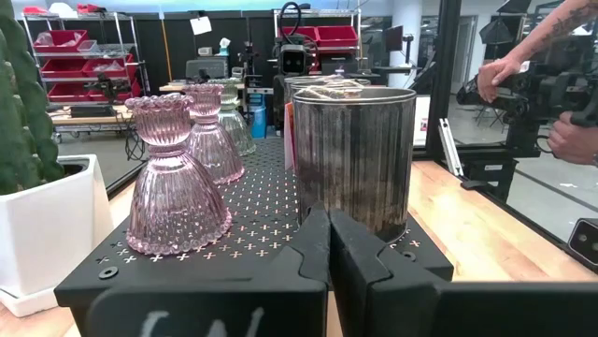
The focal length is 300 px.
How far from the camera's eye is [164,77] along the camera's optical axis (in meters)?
3.732

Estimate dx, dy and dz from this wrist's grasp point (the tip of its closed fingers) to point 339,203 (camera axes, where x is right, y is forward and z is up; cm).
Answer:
(1.2, 6.6, 0.0)

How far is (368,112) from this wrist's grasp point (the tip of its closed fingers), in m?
0.072

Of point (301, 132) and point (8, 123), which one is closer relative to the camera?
point (301, 132)

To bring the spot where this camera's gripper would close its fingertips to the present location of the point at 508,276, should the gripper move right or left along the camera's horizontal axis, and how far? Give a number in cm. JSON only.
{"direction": "right", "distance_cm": 23.8}

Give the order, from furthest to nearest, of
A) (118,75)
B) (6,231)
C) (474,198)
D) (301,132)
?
(118,75) → (474,198) → (6,231) → (301,132)

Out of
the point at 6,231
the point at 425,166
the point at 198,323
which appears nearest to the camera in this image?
the point at 198,323

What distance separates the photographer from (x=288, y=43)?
1.989 feet

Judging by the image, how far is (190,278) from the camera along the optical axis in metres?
0.165

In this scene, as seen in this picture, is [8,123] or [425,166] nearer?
[8,123]

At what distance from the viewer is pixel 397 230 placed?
19.0 cm

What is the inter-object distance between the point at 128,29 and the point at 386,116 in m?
4.332

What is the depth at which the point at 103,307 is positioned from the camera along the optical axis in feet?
0.114

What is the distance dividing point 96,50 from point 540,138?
4.338 m

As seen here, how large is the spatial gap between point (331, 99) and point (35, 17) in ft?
15.974

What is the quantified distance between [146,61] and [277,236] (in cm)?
417.7

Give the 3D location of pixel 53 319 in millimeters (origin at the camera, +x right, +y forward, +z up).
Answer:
(-255, 308, -152)

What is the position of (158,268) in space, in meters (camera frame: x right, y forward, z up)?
(-0.082, 0.173, -0.056)

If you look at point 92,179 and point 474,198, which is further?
point 474,198

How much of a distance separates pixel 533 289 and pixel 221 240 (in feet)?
0.606

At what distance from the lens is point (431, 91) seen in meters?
0.732

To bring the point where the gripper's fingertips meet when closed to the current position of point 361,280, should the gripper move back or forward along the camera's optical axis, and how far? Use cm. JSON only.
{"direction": "back", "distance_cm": 4.6}

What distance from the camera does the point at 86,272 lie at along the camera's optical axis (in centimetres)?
17.0

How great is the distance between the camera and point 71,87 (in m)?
3.575

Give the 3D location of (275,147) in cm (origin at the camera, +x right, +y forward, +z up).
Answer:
(-3.6, 41.2, 3.3)

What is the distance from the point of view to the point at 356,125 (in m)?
0.158

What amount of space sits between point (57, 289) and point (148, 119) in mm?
104
